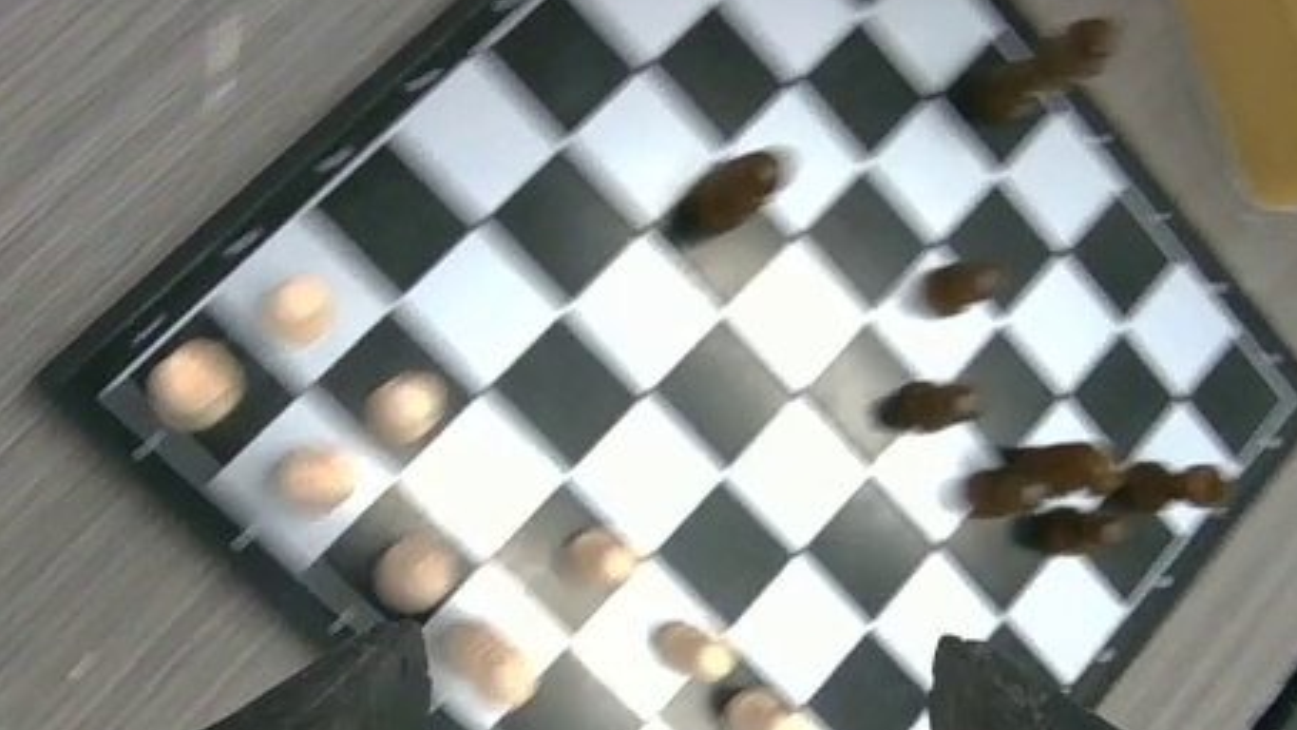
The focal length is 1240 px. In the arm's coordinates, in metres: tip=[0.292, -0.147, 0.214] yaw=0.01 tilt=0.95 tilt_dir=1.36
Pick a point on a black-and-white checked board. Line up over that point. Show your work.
Black-and-white checked board: pixel (674, 372)
Going straight down, the gripper lands at: (473, 606)
Offset right in the picture ≈ 0.055 m
Offset up in the picture ≈ 0.064 m
Picture right, in the arm's axes = (cos(yaw), sin(yaw)) = (cos(0.01), sin(0.01)) = (1.000, 0.010)
Picture up, in the arm's axes = (-sin(yaw), cos(yaw)) = (-0.010, 1.000)
Move = offset right · picture right + offset up · picture up = 0.055 · (1.000, 0.010) + 0.064 · (-0.010, 1.000) = (0.054, 0.065) m
Target = tip + move = (0.292, -0.147) + (0.054, 0.065) = (0.346, -0.082) m
Length of the move = √(0.054² + 0.065²) = 0.085 m
Lined up before the move (within 0.02 m)? 0.085 ≥ 0.02, so no
